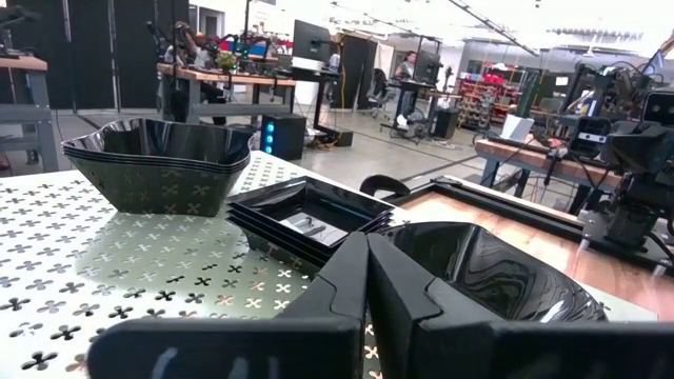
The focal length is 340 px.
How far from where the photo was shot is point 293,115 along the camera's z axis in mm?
3722

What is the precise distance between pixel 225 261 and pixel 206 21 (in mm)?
5319

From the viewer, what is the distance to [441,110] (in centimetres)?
592.6

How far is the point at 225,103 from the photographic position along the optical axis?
346.8 cm

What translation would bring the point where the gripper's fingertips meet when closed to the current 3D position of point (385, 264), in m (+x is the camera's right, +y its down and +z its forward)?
(0.001, -0.001, -0.027)

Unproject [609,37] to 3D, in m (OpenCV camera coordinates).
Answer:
(3.692, -2.118, 4.614)

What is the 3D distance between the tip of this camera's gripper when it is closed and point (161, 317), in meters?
0.078

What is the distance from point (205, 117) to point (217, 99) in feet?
0.737

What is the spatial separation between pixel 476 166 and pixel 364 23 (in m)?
2.665

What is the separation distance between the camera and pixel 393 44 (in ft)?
17.592

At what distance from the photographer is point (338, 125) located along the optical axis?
547.7 centimetres

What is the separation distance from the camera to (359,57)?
17.497 ft

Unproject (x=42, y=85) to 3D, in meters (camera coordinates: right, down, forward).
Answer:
(-1.858, -0.668, 2.117)

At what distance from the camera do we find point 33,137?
237.0 cm

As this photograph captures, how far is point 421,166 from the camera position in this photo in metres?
4.377

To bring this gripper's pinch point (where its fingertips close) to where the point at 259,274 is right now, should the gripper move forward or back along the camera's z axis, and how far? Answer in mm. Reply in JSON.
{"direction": "forward", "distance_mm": 44}

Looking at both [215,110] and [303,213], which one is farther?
[215,110]

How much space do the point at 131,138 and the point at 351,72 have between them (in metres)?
5.476

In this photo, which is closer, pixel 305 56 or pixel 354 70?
pixel 305 56

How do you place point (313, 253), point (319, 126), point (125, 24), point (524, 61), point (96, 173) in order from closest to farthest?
point (313, 253) < point (96, 173) < point (125, 24) < point (319, 126) < point (524, 61)

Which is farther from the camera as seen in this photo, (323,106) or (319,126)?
(323,106)

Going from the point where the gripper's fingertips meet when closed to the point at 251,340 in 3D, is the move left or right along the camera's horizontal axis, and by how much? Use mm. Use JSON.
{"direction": "left", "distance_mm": 19}

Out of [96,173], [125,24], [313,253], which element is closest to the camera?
[313,253]

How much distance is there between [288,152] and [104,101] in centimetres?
228.6

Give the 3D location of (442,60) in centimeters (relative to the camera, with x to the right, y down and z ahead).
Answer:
(166.8, -211.8, 546.3)

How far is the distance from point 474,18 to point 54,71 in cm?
527.8

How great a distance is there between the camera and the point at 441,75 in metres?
5.529
